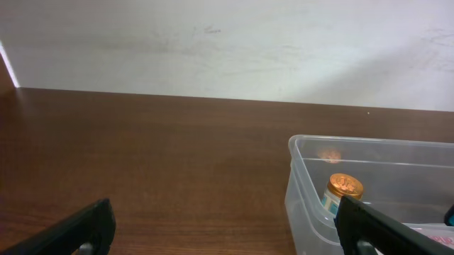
> Work out how far left or right the small jar at 344,185 is from the claw. Tell me briefly.
0.145 m to the right or so.
> Distance from the jaw tips to the small jar at 344,185 along the approach axis? Tell me briefly.
Looks like 0.155 m.
